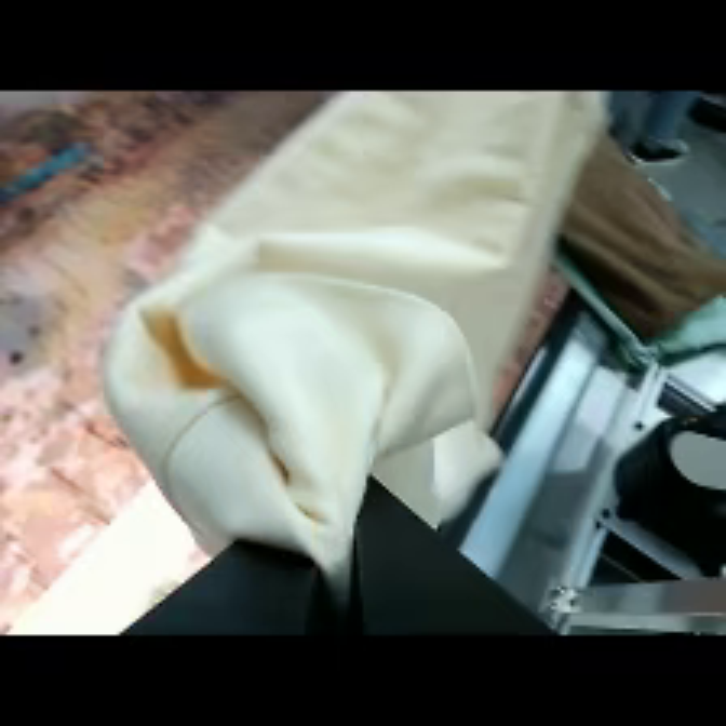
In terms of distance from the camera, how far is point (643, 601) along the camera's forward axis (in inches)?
21.51

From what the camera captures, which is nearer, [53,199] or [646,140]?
[53,199]

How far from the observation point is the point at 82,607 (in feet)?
1.995

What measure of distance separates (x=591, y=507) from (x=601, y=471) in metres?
0.055

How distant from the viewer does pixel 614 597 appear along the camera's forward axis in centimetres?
59.6

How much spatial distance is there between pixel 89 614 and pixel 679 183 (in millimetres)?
967

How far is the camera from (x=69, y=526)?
2.081 ft

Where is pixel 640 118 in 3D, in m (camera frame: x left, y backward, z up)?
(-0.453, -1.168, 0.387)

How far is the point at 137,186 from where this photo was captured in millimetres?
850

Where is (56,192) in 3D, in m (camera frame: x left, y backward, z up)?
(0.294, -0.813, 0.191)

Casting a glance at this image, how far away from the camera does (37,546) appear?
61.9 cm

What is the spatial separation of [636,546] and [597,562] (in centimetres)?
4.3

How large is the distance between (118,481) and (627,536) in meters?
0.485

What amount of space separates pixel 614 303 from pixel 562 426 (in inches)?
7.32

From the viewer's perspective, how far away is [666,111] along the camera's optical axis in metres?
1.195

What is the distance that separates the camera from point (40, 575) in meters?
0.609

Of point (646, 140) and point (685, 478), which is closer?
point (685, 478)

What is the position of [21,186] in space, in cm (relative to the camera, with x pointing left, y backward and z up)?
(32.8, -80.5, 19.6)

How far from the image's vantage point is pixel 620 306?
922mm

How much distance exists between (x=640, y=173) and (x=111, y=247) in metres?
0.663

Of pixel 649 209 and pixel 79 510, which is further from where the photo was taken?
pixel 649 209
